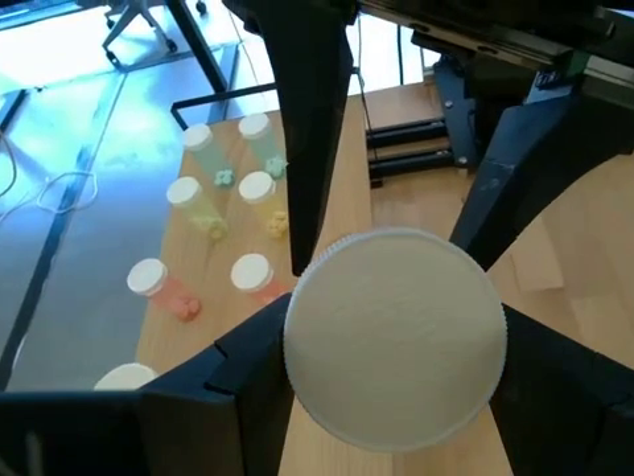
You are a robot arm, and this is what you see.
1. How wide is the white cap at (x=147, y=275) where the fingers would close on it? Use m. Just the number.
0.025
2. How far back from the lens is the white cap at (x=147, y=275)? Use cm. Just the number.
30.3
